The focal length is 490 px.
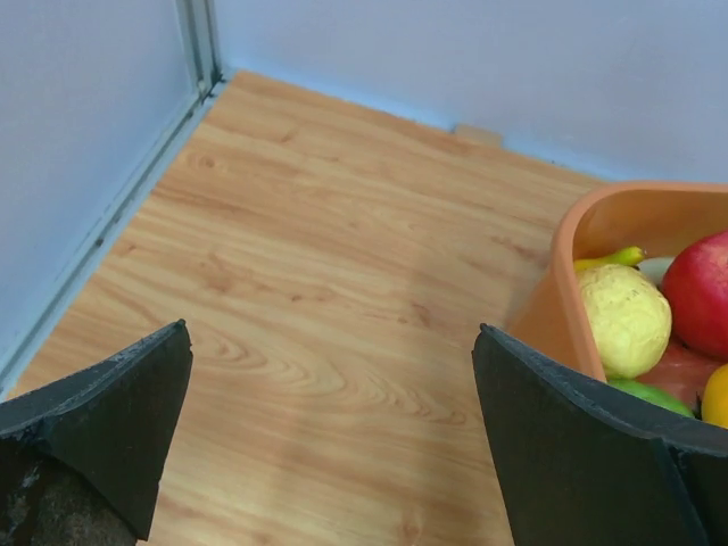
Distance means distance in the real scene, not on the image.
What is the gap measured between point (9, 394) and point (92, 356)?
64 millimetres

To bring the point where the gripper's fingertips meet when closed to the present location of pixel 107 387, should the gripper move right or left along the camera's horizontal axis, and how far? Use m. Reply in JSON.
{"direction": "left", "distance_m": 0.039}

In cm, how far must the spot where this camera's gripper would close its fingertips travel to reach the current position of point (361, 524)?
25.6

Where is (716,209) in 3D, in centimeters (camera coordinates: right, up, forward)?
(22.1, 4.0, 31.9)

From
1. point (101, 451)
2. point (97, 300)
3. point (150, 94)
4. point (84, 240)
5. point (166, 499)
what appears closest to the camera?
point (101, 451)

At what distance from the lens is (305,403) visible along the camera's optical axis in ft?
1.276

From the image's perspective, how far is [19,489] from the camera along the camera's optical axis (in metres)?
0.065

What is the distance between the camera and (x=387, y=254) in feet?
1.557

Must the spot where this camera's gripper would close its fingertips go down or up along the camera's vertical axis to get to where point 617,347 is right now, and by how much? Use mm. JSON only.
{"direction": "down", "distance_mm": 24}

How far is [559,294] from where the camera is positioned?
278 mm

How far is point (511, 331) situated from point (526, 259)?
0.407ft

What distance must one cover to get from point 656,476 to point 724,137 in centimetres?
56.9

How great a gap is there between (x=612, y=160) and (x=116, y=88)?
1.743 feet

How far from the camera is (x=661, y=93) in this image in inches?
19.37

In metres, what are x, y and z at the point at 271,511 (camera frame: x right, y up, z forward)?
(-0.066, -0.170, 0.345)

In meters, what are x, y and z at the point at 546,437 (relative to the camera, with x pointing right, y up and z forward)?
(0.037, -0.033, 0.100)

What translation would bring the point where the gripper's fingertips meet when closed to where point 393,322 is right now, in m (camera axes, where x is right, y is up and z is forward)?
(0.035, -0.025, 0.288)

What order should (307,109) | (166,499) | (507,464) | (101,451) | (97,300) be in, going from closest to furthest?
1. (101,451)
2. (507,464)
3. (166,499)
4. (97,300)
5. (307,109)

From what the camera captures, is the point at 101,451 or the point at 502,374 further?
the point at 502,374

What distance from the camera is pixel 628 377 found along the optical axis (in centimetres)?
29.6

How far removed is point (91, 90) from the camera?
0.428m

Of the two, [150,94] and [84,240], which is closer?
[84,240]

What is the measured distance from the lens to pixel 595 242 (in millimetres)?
348

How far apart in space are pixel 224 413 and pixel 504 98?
1.414 feet

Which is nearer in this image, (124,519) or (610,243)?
(124,519)

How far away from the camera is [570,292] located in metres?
0.272

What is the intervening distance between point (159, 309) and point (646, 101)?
1.663ft
